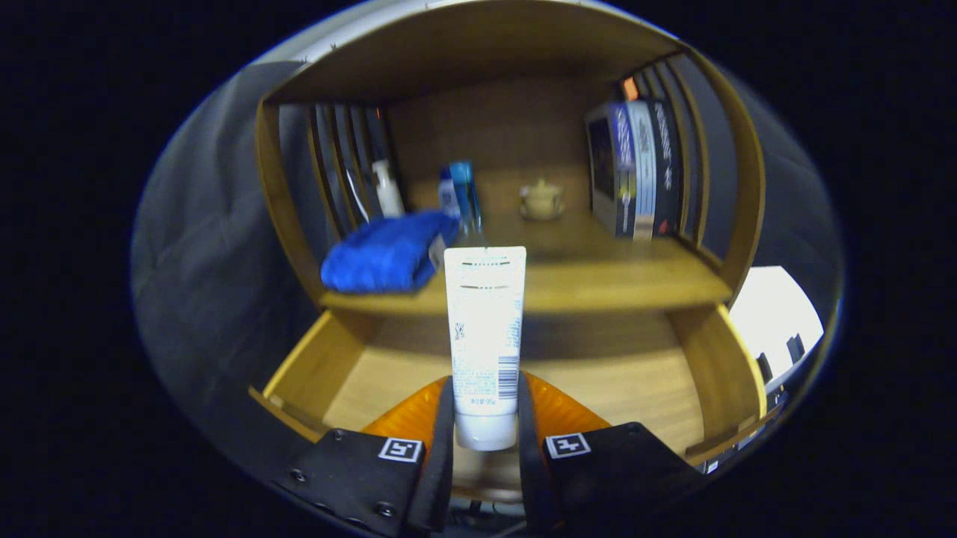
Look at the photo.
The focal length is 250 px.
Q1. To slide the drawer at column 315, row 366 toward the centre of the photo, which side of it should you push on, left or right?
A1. left

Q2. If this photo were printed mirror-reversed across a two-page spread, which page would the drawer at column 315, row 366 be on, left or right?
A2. right

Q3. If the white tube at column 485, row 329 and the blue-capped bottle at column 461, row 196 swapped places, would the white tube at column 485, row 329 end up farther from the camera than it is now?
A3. yes

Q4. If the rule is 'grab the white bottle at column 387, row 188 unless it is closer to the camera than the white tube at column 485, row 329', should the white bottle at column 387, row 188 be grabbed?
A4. yes

